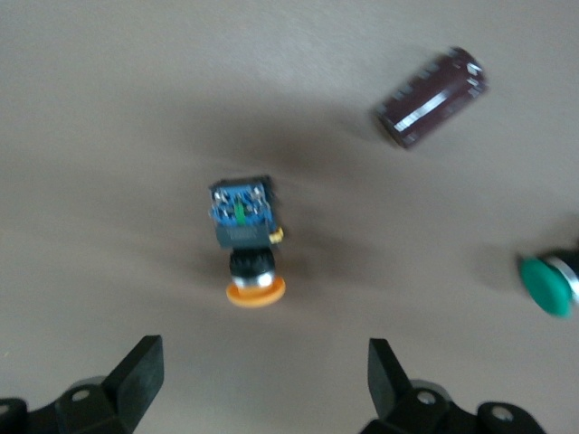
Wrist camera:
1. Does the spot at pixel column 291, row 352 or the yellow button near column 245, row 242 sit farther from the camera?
The more distant is the spot at pixel column 291, row 352.
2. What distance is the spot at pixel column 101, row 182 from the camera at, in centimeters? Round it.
It's about 23 cm away.
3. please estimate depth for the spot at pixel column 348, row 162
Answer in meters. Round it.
0.22 m, roughly.
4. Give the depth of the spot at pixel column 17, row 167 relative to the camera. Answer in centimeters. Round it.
About 23 cm.
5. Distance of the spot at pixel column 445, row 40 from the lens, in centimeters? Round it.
Estimated at 19 cm.
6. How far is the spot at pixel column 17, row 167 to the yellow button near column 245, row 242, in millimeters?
They're about 167 mm apart.
